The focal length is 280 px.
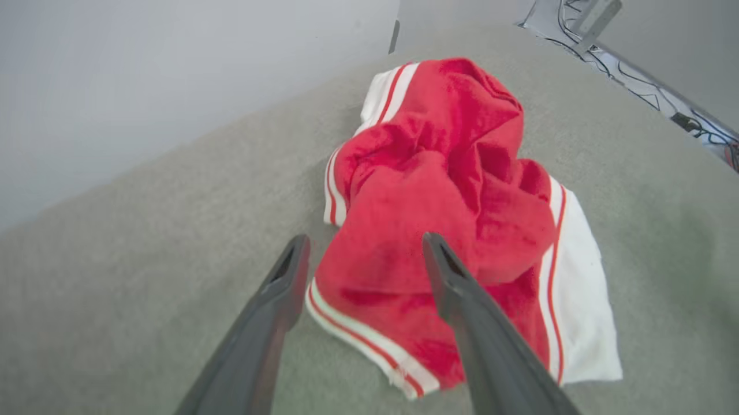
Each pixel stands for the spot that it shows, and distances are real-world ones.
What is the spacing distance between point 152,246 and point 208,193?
54 mm

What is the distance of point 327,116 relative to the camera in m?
0.295

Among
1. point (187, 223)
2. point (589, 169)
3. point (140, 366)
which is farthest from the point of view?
point (589, 169)

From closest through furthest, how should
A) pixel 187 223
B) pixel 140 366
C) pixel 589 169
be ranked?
pixel 140 366 < pixel 187 223 < pixel 589 169

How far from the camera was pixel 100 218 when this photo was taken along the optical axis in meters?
0.204

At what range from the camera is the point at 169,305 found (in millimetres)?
175

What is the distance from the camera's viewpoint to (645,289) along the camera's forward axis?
0.799ft

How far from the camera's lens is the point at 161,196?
22.2 centimetres

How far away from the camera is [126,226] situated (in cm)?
20.4

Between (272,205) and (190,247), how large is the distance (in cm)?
6.4

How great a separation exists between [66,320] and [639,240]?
0.472 meters

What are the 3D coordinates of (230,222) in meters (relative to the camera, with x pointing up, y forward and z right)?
(-0.018, 0.215, -0.105)

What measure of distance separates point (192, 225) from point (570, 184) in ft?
1.183

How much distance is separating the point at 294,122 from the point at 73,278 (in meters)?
0.206

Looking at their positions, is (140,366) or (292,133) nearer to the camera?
(140,366)

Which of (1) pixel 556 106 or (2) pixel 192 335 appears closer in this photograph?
(2) pixel 192 335

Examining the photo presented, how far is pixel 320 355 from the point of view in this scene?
0.168 m

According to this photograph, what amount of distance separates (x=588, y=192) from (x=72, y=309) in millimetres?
446

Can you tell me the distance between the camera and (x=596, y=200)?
294 millimetres

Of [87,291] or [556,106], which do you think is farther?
[556,106]

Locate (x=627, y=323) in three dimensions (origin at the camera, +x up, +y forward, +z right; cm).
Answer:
(-10.1, 22.0, 21.0)

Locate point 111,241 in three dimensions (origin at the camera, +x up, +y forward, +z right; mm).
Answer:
(-30, 196, -182)

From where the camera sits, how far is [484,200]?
0.580 ft
